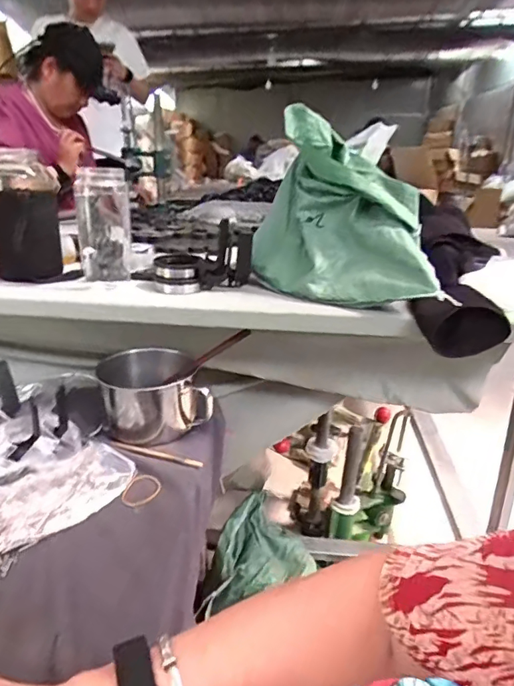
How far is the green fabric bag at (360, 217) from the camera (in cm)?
63.9
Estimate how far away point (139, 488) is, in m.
0.552
